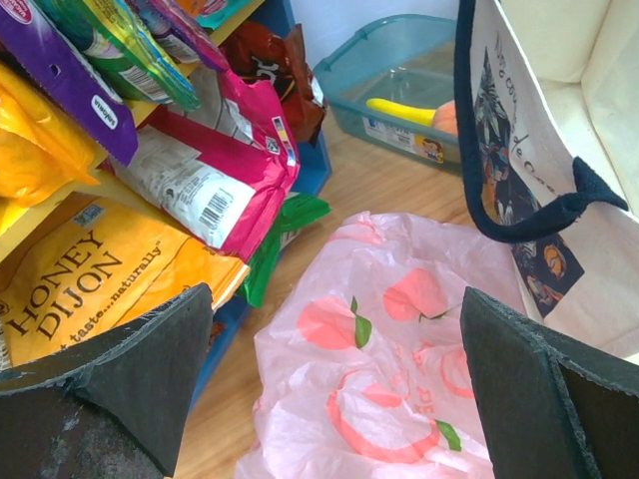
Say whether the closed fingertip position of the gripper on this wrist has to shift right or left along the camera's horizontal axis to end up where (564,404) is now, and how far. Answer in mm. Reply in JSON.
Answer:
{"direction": "right", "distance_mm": 41}

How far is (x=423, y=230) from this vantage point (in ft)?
1.46

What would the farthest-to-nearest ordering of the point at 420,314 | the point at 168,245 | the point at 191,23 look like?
the point at 420,314, the point at 168,245, the point at 191,23

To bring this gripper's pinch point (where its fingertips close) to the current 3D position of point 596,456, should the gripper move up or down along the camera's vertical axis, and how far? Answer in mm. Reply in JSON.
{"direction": "down", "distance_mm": 17}

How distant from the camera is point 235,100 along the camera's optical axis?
357 mm

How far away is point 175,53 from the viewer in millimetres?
310

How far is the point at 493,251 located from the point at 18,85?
0.40 m

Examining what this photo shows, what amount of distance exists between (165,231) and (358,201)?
0.967 feet

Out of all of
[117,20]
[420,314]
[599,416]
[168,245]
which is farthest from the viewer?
[420,314]

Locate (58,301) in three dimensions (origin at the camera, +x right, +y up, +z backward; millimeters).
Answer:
(-187, -45, -315)

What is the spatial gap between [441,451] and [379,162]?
44.0cm

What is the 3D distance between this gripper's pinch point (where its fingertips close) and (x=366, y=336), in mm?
207

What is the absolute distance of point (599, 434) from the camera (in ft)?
0.22

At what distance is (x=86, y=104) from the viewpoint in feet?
0.85

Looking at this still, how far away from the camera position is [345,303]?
0.35 metres

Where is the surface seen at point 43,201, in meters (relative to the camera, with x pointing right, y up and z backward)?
(-0.164, 0.023, -0.262)

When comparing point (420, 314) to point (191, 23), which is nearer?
point (191, 23)

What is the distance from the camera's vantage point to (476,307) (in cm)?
12.8

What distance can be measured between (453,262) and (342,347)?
0.511 ft

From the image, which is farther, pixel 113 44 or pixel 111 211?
pixel 111 211

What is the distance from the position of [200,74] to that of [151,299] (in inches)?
7.46

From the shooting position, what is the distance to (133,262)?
0.34 m

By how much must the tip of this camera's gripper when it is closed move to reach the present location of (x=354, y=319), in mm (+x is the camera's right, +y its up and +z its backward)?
(24, -47, -201)

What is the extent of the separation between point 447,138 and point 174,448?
18.41 inches

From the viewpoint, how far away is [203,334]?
0.459 ft

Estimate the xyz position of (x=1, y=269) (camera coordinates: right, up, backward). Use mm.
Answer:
(-235, -23, -327)
